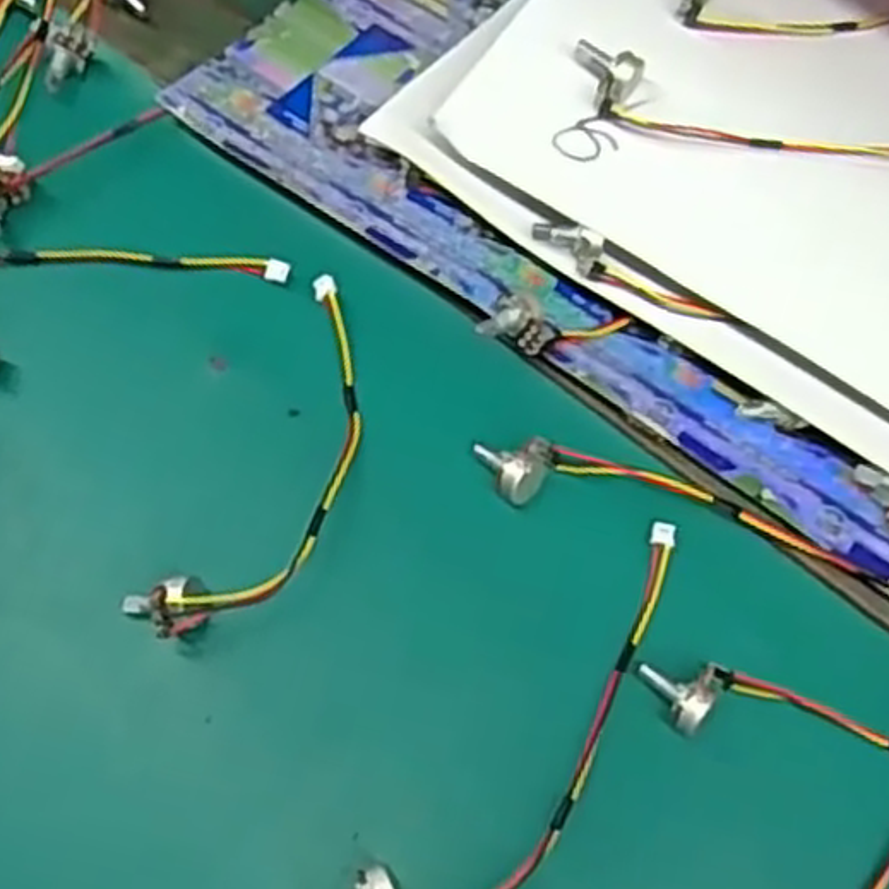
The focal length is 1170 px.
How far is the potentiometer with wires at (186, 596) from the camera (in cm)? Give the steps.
Edges: (332, 275), (130, 618)
Real span ≈ 13.1 cm
Apparent span = √((332 - 130)² + (618 - 275)²) = 398 px
Depth = focal length · real span / apparent span = 1170 · 13.1 / 398 = 38.5 cm
